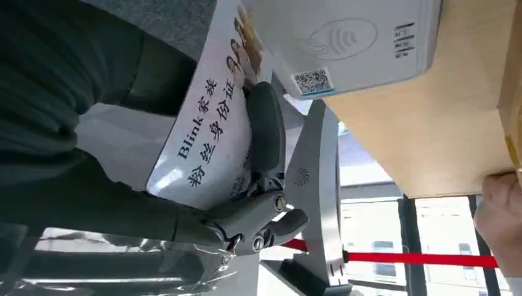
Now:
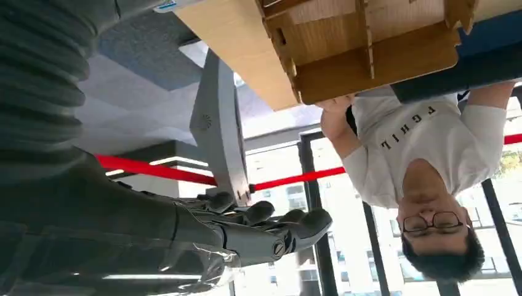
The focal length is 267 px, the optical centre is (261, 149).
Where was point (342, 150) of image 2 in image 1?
[500, 257]
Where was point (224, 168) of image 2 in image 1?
[318, 231]
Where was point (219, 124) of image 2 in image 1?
[317, 180]
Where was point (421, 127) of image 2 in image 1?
out of view
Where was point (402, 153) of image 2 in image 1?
out of view
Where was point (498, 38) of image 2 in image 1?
out of view
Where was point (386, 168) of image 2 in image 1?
out of view
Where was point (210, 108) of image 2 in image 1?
[308, 160]
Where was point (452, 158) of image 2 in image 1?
out of view
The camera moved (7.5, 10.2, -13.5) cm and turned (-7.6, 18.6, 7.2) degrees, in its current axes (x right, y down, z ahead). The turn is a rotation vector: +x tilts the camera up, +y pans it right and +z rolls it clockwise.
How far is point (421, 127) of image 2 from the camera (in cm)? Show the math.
In image 1: out of view, so can't triangulate
Depth ~ 91.0 cm
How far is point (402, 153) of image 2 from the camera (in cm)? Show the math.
In image 1: out of view, so can't triangulate
Depth ~ 93.1 cm
